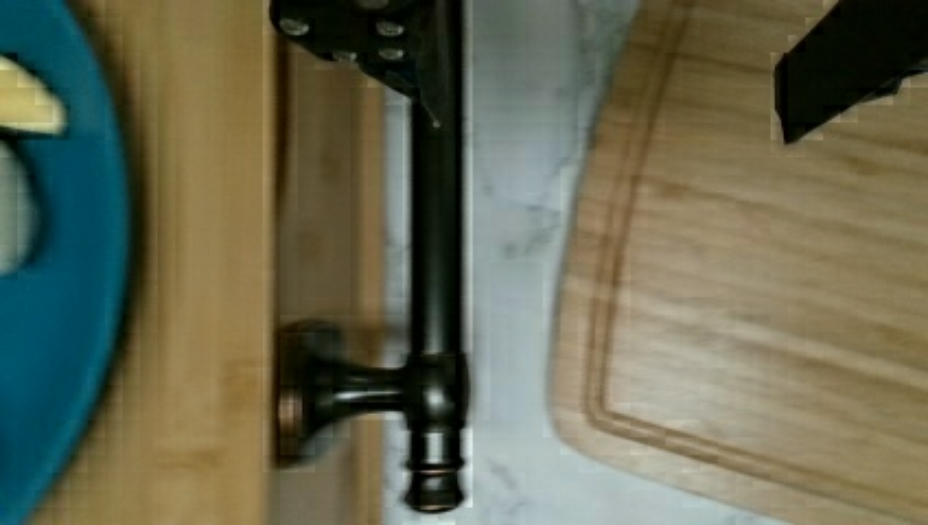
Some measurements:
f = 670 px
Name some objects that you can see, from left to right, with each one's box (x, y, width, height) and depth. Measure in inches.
- blue plate: [0, 0, 129, 525]; 8.4 in
- pale yellow object: [0, 57, 66, 76]; 8.3 in
- white round object: [0, 142, 37, 136]; 8.2 in
- wooden drawer: [35, 0, 346, 525]; 8.5 in
- wooden cutting board: [554, 0, 374, 525]; 11.7 in

